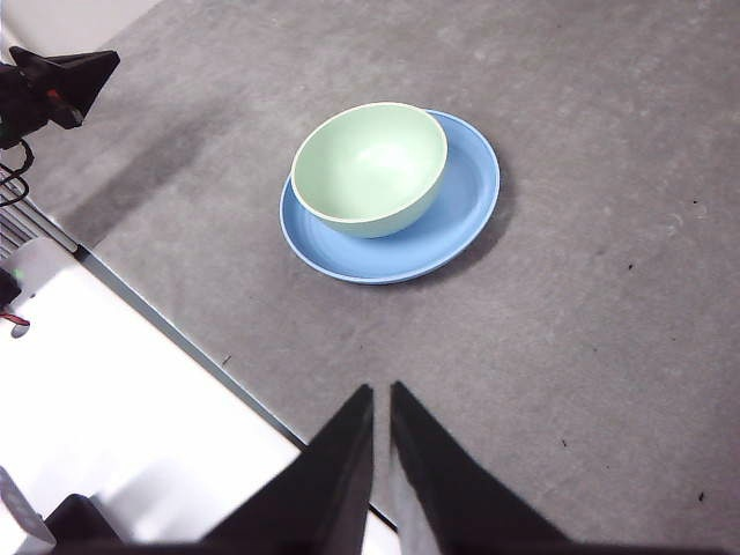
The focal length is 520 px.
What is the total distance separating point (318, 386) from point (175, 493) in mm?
126

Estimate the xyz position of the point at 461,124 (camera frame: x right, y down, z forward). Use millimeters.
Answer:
(76, -140, 483)

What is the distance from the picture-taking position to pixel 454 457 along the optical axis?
0.284 feet

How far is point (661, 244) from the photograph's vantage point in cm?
40.7

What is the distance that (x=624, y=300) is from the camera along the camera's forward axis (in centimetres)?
38.9

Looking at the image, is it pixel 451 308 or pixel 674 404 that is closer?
pixel 674 404

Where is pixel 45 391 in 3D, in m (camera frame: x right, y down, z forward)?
(-0.287, 0.100, 0.451)

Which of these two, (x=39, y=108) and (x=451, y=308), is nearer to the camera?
(x=451, y=308)

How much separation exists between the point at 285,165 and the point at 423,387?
0.932 ft

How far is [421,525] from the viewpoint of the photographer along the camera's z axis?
82 millimetres

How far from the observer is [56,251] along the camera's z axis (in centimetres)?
54.1

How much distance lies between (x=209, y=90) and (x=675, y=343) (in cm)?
56.5

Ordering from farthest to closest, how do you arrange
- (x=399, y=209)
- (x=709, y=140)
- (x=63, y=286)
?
(x=63, y=286) > (x=709, y=140) > (x=399, y=209)

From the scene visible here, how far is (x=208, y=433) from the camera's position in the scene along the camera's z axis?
1.314 ft

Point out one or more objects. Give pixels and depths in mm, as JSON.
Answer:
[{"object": "green bowl", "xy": [370, 168], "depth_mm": 491}, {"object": "blue plate", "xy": [464, 215], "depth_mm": 453}]

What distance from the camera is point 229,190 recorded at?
539mm

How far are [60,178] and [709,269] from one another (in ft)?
2.161

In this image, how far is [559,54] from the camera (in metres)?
0.545
